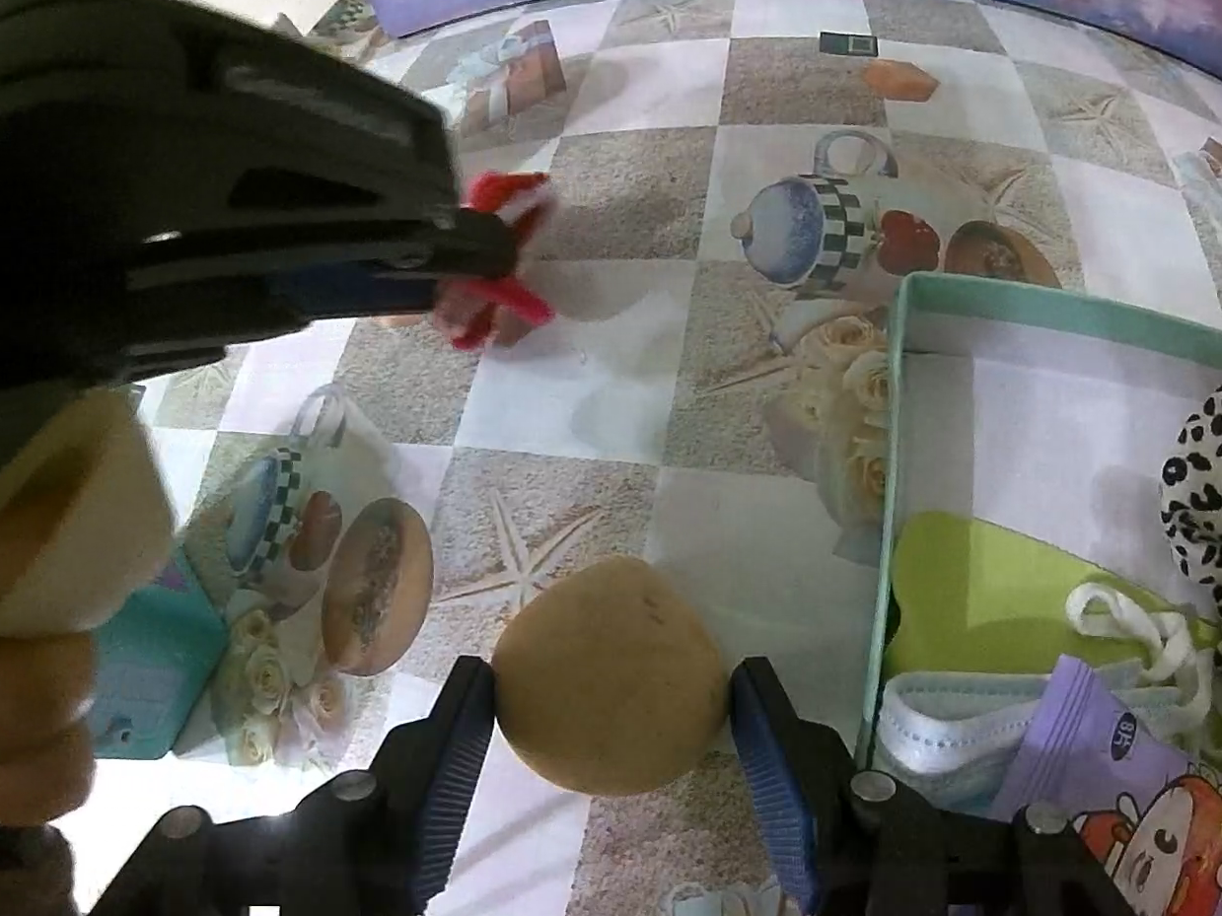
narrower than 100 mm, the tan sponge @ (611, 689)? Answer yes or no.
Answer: Yes.
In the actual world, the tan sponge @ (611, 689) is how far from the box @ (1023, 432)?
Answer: Roughly 115 mm.
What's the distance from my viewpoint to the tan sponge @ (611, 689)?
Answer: Roughly 113 mm.
